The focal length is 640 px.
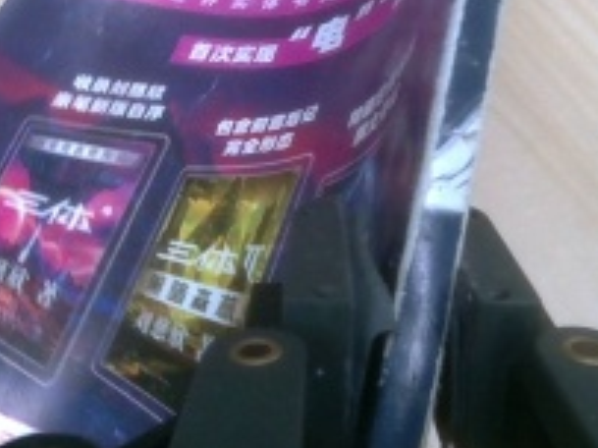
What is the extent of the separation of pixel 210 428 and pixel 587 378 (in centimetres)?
3.8

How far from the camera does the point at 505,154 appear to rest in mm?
186

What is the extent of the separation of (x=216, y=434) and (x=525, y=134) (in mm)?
156

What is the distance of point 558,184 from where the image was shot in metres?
0.184

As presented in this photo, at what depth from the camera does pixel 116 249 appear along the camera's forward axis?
0.162m

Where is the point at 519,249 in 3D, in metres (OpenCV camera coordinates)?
(0.062, 0.007, 0.178)

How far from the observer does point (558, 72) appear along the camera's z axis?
195mm

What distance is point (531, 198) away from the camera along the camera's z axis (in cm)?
18.2

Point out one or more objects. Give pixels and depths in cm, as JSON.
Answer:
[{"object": "magazine", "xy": [142, 216], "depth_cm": 16.4}]

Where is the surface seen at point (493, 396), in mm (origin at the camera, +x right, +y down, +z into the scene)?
(23, 21, 77)

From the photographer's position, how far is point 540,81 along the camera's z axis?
0.194m

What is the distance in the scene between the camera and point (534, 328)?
0.244ft

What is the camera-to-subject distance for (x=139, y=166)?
170 mm
